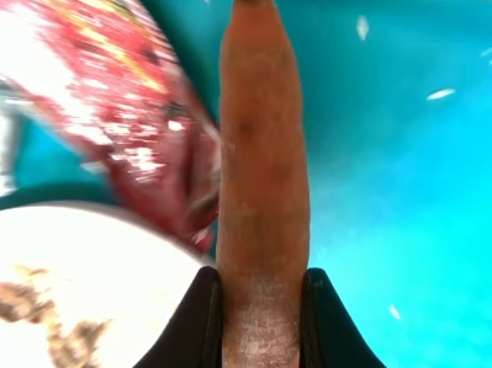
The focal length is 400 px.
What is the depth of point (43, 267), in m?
0.210
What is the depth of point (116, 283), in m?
0.206
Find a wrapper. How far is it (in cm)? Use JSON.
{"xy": [61, 31], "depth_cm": 14.6}
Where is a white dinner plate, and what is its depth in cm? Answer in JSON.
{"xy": [130, 270], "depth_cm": 20.2}
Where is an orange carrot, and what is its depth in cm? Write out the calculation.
Location: (264, 212)
Endpoints: (222, 171), (306, 171)
Apparent size = 306 - 222 = 84 px
Physical size ≈ 1.7 cm
Distance = focal length * physical size / apparent size = 400 * 1.7 / 84 = 8.1 cm
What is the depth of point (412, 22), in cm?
14.9
